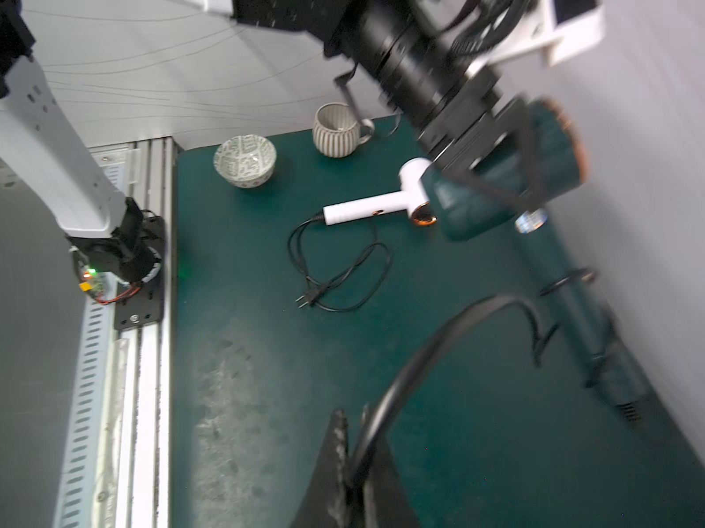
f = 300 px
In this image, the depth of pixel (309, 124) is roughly 0.735 m.
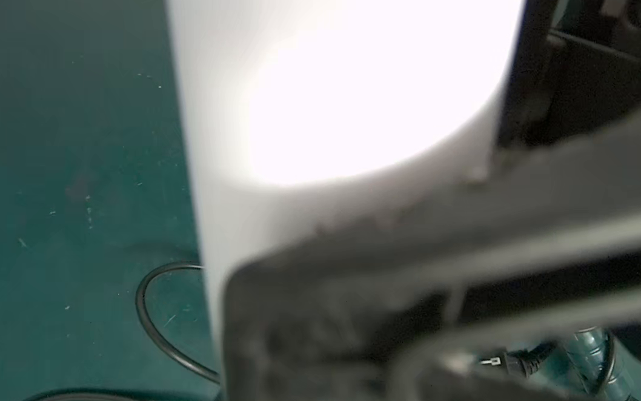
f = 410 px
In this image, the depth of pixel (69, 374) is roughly 0.262 m.
